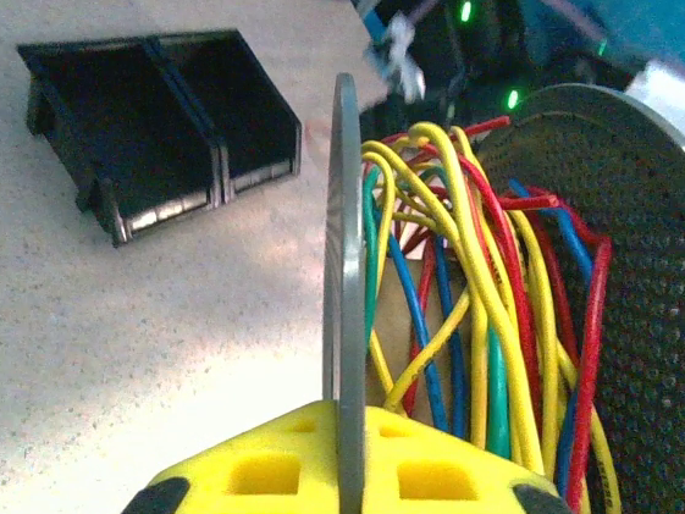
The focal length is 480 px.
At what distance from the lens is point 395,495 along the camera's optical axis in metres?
0.062

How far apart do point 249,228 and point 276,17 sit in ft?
1.290

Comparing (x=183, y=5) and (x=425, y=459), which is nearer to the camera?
(x=425, y=459)

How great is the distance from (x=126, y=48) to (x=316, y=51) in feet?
1.216

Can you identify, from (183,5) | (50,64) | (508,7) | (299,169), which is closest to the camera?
(508,7)

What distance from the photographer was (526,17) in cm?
39.3

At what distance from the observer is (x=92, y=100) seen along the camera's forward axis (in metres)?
0.486

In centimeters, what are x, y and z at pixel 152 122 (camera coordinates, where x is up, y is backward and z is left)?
(14.4, -50.6, 20.4)

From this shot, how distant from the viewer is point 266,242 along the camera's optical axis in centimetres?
55.5

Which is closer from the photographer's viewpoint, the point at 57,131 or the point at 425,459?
the point at 425,459

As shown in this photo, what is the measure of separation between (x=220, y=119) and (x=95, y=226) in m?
0.211

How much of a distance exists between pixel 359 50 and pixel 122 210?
574 millimetres

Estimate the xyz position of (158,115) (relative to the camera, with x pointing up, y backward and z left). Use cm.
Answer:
(14.8, -49.3, 19.2)

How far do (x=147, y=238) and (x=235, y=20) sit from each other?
38.9 centimetres

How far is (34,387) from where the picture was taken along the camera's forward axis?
0.371 meters

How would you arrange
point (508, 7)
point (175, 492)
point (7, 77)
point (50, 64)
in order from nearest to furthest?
point (175, 492), point (508, 7), point (50, 64), point (7, 77)

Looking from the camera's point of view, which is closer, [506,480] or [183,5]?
[506,480]

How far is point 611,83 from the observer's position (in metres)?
0.354

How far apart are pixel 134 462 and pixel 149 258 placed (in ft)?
0.611

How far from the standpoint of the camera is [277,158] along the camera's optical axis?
1.934ft

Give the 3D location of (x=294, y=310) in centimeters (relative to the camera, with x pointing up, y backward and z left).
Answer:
(-6.0, -53.7, 5.4)

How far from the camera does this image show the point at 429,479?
72 mm

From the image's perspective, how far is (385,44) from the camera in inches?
18.36
